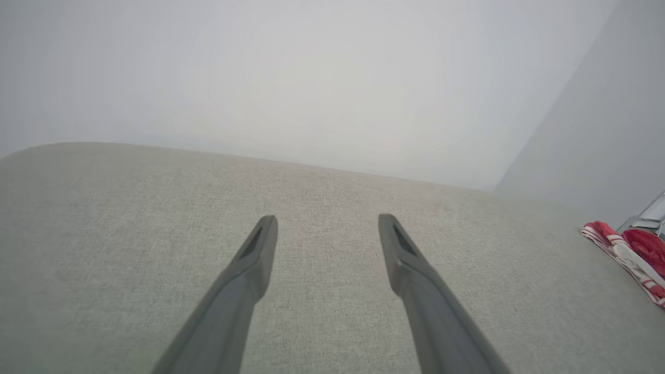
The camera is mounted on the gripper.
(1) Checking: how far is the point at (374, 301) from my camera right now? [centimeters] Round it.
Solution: Roughly 21 cm from the viewpoint.
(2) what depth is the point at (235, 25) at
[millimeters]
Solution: About 427 mm.
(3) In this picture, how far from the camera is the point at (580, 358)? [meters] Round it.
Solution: It's 0.21 m away.
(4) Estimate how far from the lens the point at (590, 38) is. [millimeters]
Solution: Roughly 569 mm.
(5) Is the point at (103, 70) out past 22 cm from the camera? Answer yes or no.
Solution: Yes.
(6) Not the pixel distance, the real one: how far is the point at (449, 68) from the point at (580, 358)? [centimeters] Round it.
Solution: Close to 52 cm.
